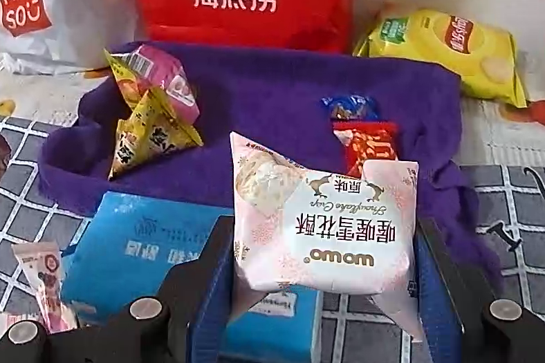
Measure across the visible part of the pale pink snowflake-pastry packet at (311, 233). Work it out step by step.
Actual span ≈ 4.5 cm
Edge pixels: (234, 223), (412, 248)
Span in pixels = √((412 - 234)² + (248 - 223)²) = 180 px
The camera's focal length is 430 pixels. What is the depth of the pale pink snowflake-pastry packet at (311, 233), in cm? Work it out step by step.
Distance = focal length × actual span / span in pixels = 430 × 4.5 / 180 = 10.8 cm
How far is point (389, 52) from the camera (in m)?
0.433
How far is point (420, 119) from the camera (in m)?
0.385
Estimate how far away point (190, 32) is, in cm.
45.1
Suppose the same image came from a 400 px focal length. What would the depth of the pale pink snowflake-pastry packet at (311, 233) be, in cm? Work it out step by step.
Distance = focal length × actual span / span in pixels = 400 × 4.5 / 180 = 10.0 cm
